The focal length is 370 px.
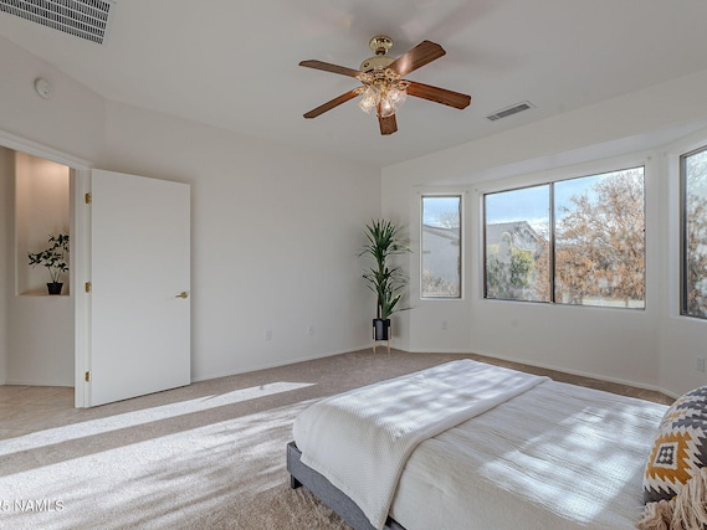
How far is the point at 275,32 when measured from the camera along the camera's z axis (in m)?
2.38

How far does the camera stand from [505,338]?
479cm

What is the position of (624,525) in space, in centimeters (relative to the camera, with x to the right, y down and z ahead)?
(75, 72, 99)

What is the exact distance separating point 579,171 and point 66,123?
5043mm

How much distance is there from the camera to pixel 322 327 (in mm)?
4917

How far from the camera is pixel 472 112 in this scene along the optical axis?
11.7ft

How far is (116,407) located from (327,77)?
10.7 feet

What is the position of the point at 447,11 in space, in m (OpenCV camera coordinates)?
(0.56, -1.50, 2.15)

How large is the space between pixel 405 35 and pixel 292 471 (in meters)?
2.72

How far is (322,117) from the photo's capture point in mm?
3688

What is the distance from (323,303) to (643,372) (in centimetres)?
361

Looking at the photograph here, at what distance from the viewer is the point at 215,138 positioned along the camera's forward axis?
4.02m

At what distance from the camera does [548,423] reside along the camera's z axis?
166 centimetres

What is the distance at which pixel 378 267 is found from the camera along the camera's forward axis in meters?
5.48

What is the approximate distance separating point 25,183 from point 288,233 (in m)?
2.78

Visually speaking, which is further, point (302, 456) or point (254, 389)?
point (254, 389)

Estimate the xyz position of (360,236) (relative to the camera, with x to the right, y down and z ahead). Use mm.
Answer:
(113, -415, 5315)

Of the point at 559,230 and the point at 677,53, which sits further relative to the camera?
the point at 559,230

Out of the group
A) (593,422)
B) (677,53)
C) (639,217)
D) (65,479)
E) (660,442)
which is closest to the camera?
(660,442)

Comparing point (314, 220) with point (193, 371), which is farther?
point (314, 220)

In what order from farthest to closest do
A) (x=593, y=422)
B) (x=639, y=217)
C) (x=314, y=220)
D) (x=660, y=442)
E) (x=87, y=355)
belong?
(x=314, y=220) > (x=639, y=217) > (x=87, y=355) > (x=593, y=422) > (x=660, y=442)

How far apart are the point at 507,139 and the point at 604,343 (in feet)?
8.08

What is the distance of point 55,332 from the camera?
378 centimetres
